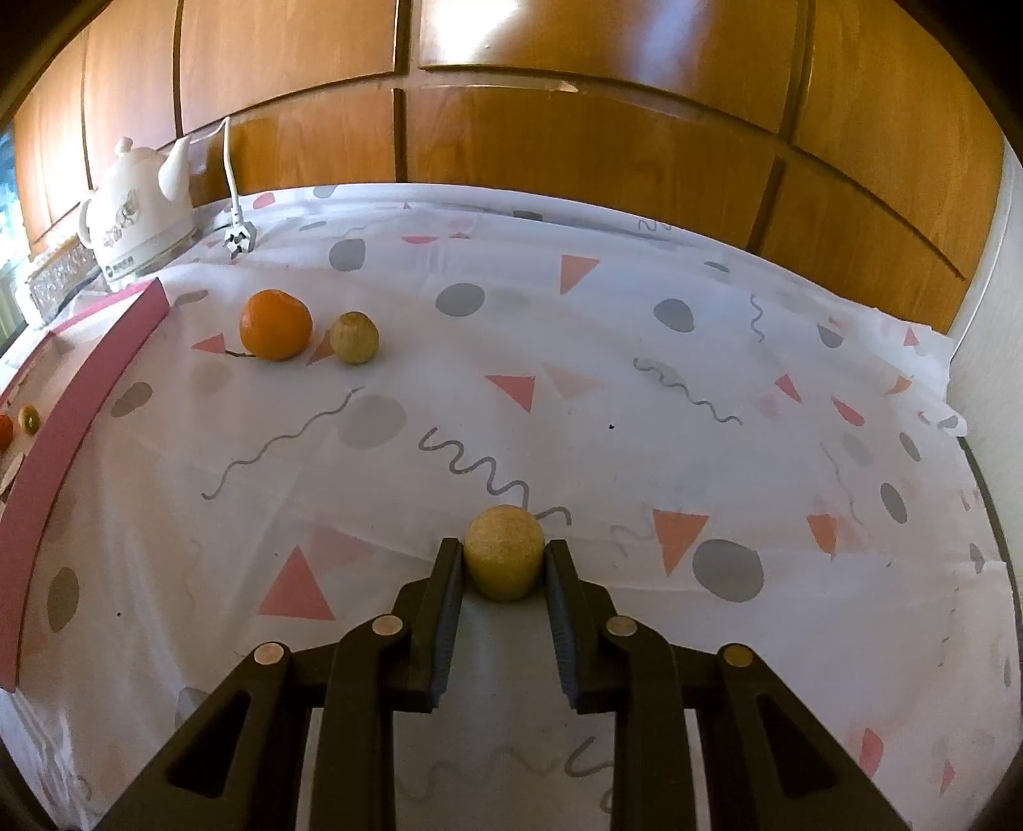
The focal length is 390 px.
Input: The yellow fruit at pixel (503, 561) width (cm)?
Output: Probably around 2.4 cm.
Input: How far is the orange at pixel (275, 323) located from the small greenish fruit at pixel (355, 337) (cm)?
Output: It's about 4.3 cm.
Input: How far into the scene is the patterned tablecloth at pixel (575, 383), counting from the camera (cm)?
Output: Looks like 18.5 cm.
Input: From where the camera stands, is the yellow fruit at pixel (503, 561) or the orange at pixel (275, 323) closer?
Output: It looks like the yellow fruit is nearer.
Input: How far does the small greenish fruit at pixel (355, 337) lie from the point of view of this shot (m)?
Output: 0.170 m or so.
